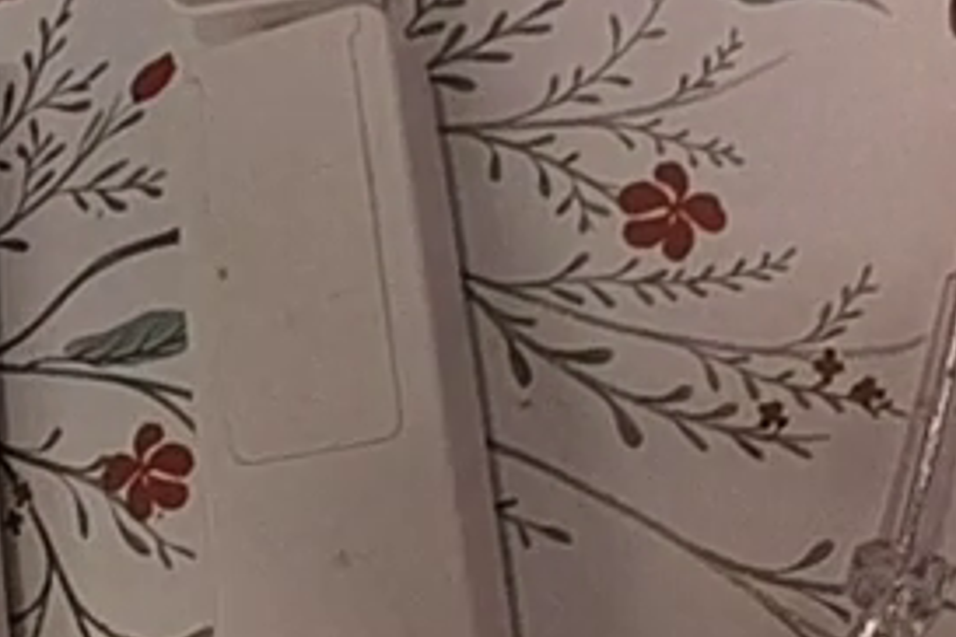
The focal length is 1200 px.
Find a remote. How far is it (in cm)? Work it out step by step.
Location: (351, 481)
Endpoints: (216, 550), (494, 516)
Size in the image = √((494 - 216)² + (550 - 516)²) = 280 px
Real size ≈ 3.6 cm
Depth = focal length × real size / size in the image = 1200 × 3.6 / 280 = 15.4 cm
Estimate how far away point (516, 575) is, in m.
0.156
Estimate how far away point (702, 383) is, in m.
0.156
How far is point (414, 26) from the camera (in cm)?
18.7
